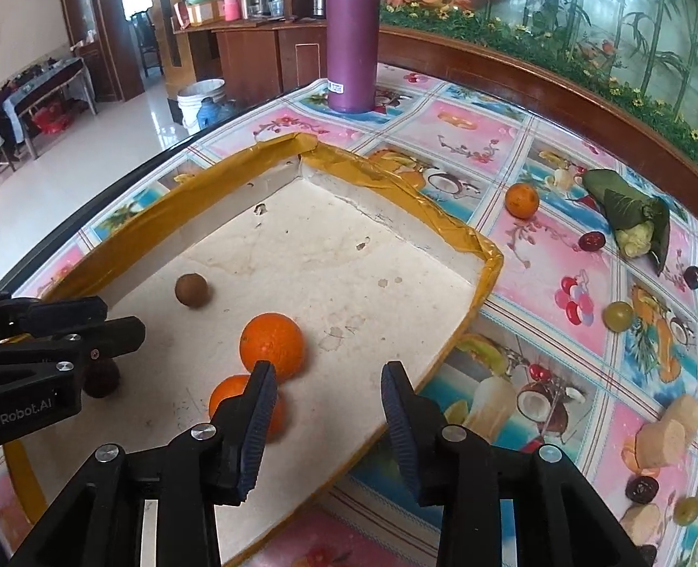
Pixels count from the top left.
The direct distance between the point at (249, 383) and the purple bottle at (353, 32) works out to 38 cm.
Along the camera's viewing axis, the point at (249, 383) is 10 cm out.
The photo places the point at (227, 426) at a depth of 8 cm.
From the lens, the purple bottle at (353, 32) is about 30 cm away.
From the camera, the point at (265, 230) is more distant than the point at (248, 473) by 17 cm.
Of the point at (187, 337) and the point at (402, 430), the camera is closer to the point at (402, 430).
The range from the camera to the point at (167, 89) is 179 cm.
